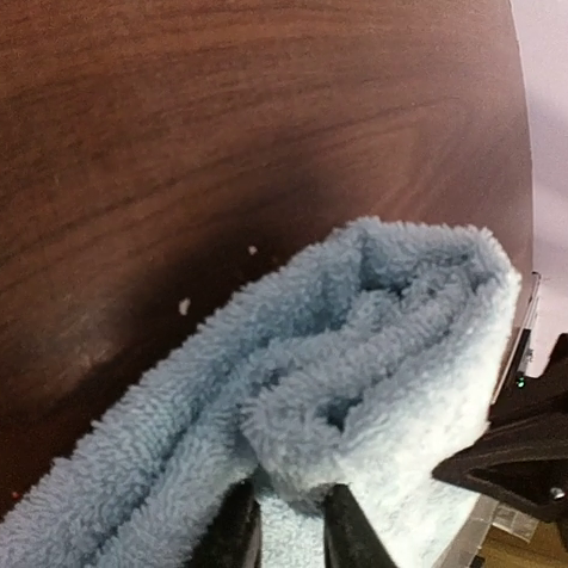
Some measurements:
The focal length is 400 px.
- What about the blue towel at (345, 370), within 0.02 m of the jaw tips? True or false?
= False
